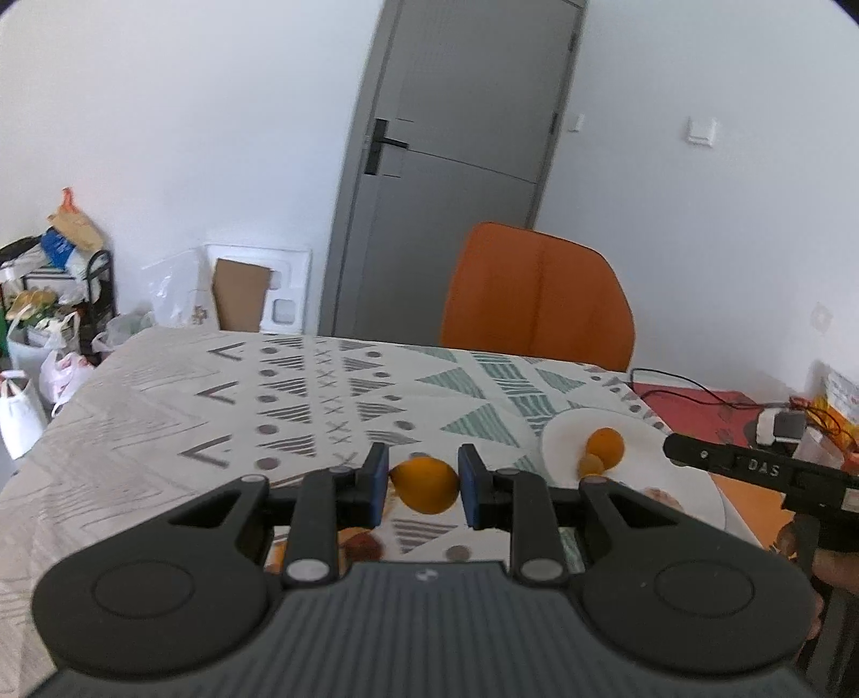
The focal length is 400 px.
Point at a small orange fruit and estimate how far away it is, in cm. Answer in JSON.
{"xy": [424, 485], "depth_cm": 13.0}
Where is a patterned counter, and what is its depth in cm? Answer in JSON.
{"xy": [160, 407], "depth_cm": 30.5}
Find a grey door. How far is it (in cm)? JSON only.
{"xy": [461, 160], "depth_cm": 152.0}
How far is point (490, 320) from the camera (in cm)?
76.6
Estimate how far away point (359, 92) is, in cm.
128.7
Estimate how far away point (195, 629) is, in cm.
4.0
